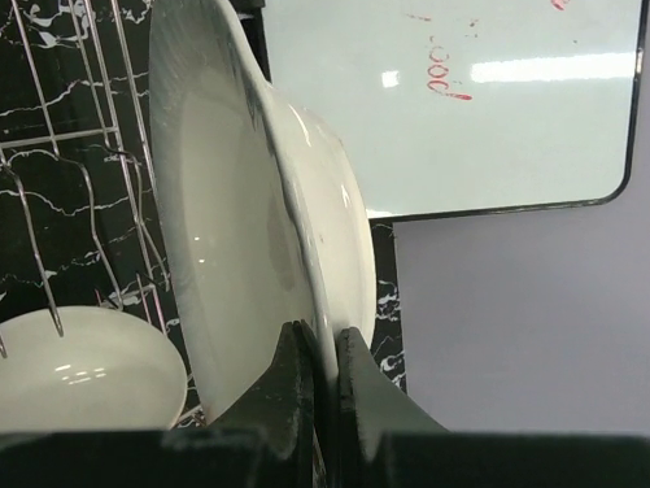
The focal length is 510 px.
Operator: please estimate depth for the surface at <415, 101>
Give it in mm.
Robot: 419 millimeters.
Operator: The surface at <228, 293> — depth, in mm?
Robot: 216 millimeters from the camera.
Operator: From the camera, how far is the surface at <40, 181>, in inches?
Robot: I'd say 12.7 inches.
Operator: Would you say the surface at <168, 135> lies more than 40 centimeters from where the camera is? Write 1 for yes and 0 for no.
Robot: 0
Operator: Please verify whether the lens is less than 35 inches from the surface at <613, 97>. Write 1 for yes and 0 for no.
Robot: 1
